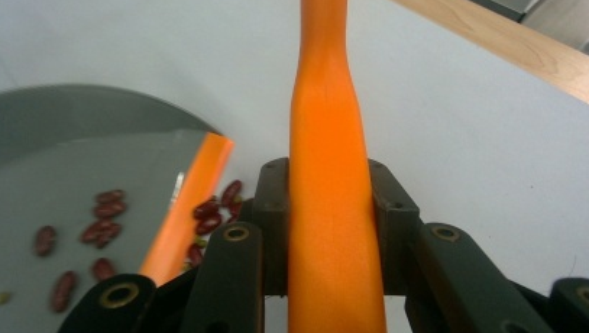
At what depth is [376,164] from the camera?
10.9 centimetres

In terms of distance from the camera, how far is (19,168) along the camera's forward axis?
18.5 cm

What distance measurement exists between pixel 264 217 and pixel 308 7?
3.16 inches

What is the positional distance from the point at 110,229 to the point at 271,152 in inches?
3.90

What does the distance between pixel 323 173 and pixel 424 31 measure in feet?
0.798

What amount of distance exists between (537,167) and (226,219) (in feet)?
0.641

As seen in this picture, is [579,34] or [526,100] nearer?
[526,100]

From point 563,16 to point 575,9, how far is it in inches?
3.90

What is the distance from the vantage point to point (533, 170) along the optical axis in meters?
0.198

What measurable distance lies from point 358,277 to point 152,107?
18.2cm

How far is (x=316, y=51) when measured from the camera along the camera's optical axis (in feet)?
0.389

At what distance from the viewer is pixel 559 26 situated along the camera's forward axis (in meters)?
1.442

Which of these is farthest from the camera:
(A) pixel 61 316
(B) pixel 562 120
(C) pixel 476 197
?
(B) pixel 562 120

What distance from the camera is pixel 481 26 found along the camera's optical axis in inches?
12.39

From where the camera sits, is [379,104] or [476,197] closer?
[476,197]

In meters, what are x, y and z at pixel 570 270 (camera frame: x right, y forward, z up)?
(0.145, 0.164, -0.054)

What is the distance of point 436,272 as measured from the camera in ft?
0.201

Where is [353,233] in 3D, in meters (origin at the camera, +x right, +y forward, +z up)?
(0.015, 0.079, -0.017)

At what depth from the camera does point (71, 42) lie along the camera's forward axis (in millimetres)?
247

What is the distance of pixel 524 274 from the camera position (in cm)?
16.2

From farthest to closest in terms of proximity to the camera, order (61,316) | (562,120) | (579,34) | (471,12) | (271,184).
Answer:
(579,34), (471,12), (562,120), (61,316), (271,184)

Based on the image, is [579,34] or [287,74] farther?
[579,34]

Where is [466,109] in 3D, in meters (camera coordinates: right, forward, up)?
(0.123, 0.224, 0.041)
